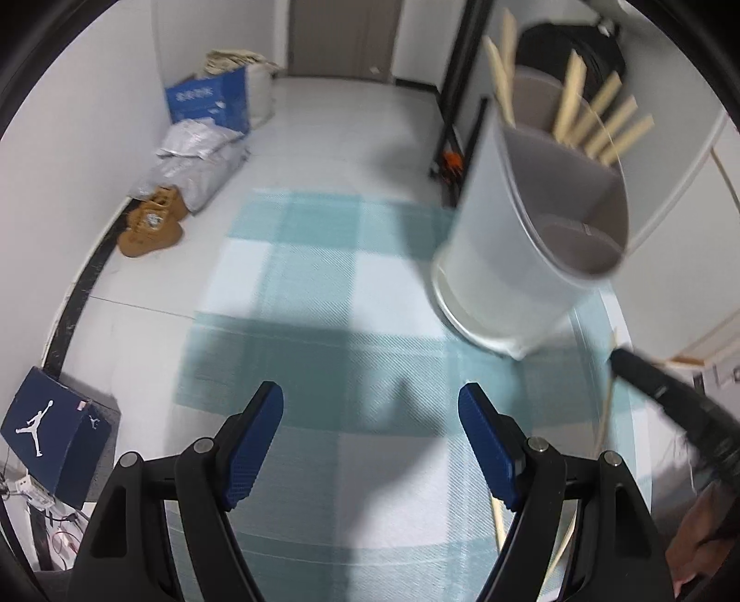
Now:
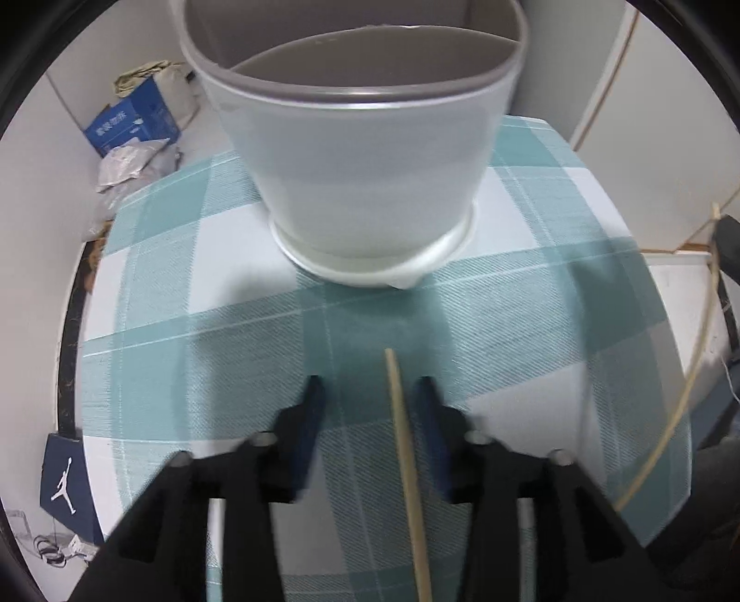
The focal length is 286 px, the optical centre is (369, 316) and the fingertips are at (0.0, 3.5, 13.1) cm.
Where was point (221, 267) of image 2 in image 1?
[382, 301]
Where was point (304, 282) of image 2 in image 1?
[447, 334]
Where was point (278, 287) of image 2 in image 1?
[429, 332]
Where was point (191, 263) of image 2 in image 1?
[350, 288]
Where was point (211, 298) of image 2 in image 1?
[373, 324]
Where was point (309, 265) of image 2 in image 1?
[458, 325]
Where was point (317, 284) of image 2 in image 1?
[455, 338]
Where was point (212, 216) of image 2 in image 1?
[370, 255]
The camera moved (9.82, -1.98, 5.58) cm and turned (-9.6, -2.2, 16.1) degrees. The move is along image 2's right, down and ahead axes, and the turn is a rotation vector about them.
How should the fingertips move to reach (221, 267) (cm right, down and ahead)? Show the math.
Same point in image 1: (382, 301)
Lens distortion: too large to triangulate
Depth ~ 15.3 cm
Right of the camera ~ -8.8 cm
Down from the camera ~ -2.9 cm
From the fingertips = (right, down, depth) - fingertips = (-8.8, -2.9, 15.3) - (0.0, 3.5, 13.1) = (-8.8, -6.4, 2.2) cm
If I closed now, would that point be between the fingertips? no
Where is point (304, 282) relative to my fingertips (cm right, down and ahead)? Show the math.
Same point in image 1: (447, 334)
Lens distortion: small
Without the rotation = (447, 334) rotated by (9.6, 2.2, -16.1) degrees = (455, 262)
Disparity in x = 455 - 304 = 151 px
Pixels from centre = 455 - 369 = 86 px
Depth = (focal length * move right - pixels from centre * move ahead) / disparity = (286 * 9.82 - 86 * 5.58) / 151 = (2808.52 - 479.88) / 151 = 2328.64 / 151 = 15.4 cm
Right of the camera = (x - centre x) * depth / focal length = (304 - 369) * 15.4 / 286 = -3.5 cm
Down from the camera = (y - centre y) * depth / focal length = (282 - 316) * 15.4 / 286 = -1.8 cm
From the fingertips = (right, down, depth) - fingertips = (-3.5, -1.8, 15.4) - (0.0, 3.5, 13.1) = (-3.5, -5.3, 2.3) cm
If I closed now, would that point be between the fingertips? no
